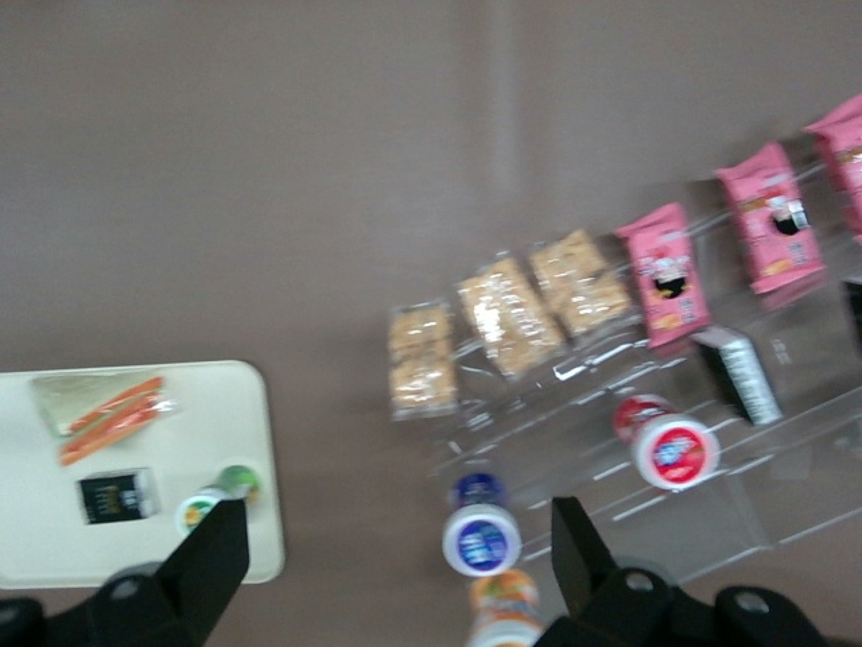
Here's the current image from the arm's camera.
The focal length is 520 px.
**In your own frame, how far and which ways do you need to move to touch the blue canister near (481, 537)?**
4.3 cm right, 14.5 cm down and 23.4 cm forward, relative to the hand.

